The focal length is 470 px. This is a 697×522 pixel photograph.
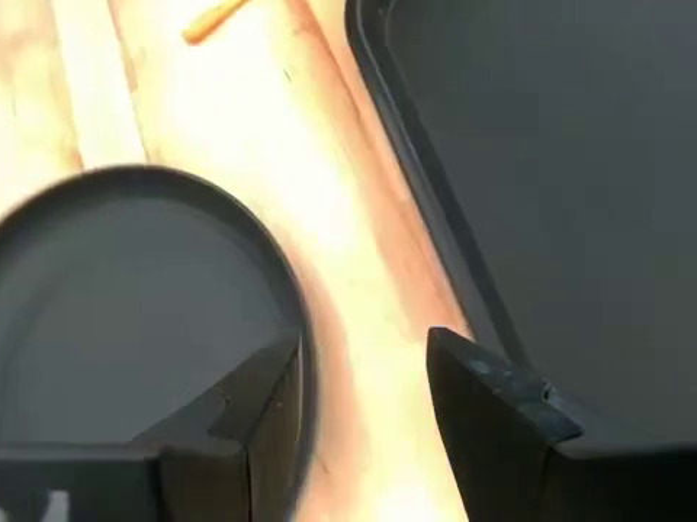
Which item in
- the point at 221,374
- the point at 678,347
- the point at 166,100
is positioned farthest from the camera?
the point at 166,100

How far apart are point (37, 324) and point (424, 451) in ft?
0.790

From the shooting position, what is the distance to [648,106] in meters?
0.239

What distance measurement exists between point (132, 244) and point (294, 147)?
4.54 inches

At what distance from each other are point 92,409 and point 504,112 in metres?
0.281

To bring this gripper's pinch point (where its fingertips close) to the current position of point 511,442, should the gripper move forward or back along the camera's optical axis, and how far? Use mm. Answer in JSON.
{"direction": "back", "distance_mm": 41}

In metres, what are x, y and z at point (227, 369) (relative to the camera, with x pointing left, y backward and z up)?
(0.065, -0.249, -0.058)

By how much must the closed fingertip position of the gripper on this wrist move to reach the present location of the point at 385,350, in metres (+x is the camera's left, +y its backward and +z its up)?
(-0.013, -0.128, -0.026)

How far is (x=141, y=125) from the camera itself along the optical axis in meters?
0.306

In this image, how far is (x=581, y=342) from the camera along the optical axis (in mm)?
218

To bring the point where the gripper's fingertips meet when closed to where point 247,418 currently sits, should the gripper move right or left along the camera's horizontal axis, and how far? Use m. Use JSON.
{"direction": "left", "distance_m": 0.019}

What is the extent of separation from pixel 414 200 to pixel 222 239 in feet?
0.352

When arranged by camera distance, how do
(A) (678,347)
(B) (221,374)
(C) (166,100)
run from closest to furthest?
(A) (678,347) → (B) (221,374) → (C) (166,100)

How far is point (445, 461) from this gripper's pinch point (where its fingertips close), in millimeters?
139

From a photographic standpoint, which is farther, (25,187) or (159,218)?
(25,187)

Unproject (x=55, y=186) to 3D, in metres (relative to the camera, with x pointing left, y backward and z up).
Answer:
(0.175, -0.272, 0.045)

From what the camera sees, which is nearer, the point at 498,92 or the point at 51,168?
the point at 498,92

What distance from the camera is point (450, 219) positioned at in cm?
24.3

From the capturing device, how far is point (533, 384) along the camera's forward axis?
0.250 ft

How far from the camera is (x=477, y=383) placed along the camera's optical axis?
3.12 inches

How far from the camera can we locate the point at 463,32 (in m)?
0.273

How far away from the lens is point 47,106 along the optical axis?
330 mm

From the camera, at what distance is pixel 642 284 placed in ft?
0.720

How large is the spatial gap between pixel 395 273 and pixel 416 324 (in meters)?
0.028

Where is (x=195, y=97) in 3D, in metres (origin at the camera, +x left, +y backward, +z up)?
(0.100, -0.303, 0.107)

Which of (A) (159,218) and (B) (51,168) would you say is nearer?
(A) (159,218)

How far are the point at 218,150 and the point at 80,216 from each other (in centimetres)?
9.5
